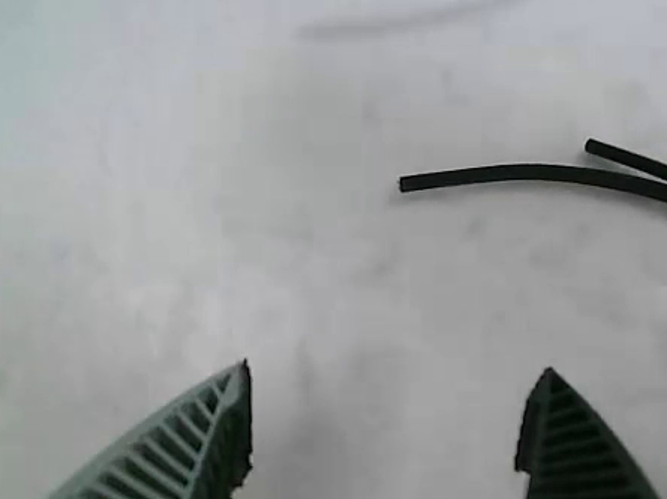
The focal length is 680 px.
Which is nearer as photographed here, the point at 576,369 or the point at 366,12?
the point at 576,369

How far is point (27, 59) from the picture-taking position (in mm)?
206

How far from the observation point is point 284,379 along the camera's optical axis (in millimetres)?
166

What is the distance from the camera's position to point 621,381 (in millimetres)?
157

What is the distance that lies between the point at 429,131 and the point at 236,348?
2.97 inches

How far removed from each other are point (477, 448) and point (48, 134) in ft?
0.481

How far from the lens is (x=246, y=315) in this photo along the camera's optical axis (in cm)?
17.2

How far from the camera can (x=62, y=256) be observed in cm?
18.4

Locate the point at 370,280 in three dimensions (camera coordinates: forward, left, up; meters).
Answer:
(0.171, -0.009, -0.008)

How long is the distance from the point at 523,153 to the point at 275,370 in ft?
0.271

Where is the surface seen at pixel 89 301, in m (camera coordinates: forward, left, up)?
(0.179, 0.066, -0.014)

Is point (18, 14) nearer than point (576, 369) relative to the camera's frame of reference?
No

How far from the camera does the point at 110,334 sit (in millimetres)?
175

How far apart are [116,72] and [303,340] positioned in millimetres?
100

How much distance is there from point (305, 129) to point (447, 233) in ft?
0.157

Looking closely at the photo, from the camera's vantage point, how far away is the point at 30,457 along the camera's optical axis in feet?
0.550

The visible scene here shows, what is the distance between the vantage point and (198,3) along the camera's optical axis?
203 millimetres

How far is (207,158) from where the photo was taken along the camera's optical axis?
0.615 feet

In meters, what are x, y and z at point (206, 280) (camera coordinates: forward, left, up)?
(0.176, 0.033, -0.008)

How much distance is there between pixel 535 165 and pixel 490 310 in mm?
38
